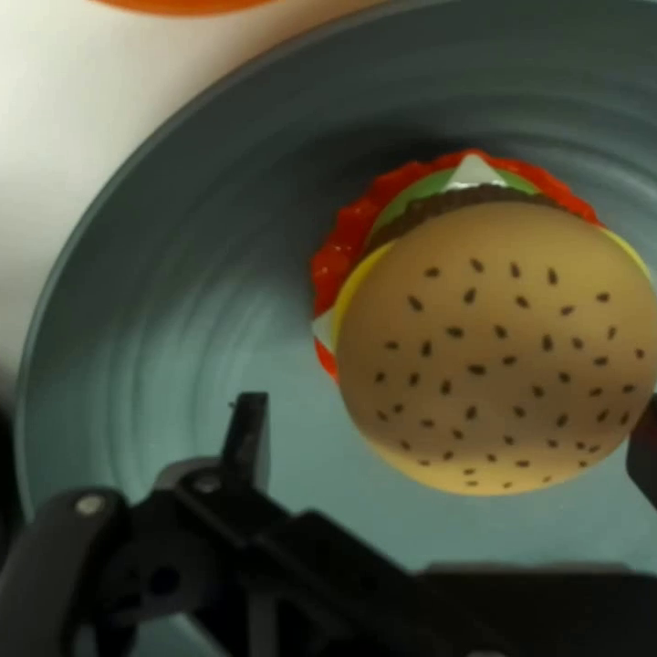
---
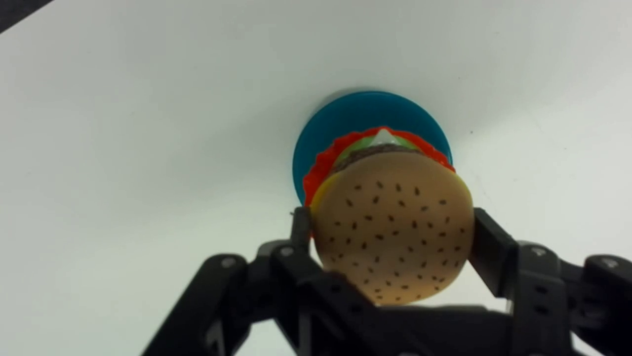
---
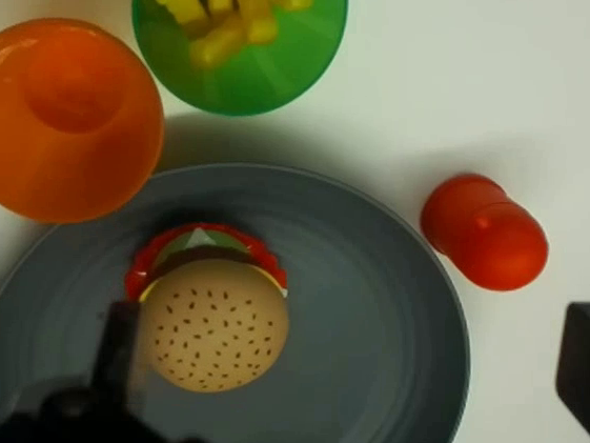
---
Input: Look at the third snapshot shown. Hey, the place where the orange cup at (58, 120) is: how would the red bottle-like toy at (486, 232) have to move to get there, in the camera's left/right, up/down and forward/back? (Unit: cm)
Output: 19 cm to the left, 5 cm up, 2 cm forward
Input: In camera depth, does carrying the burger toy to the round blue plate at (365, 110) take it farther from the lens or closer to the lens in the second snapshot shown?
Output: farther
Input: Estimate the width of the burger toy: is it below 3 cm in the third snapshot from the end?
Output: no
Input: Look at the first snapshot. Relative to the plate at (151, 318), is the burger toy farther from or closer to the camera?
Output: closer
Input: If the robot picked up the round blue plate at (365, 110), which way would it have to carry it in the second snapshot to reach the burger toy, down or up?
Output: down
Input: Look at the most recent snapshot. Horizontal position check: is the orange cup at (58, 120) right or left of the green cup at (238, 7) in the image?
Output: left
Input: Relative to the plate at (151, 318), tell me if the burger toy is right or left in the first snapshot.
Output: right
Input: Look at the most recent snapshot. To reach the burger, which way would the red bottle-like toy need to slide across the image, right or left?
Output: left
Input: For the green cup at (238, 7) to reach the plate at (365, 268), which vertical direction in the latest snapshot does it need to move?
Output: down
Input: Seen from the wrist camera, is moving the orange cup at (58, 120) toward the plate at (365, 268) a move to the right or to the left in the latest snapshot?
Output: right
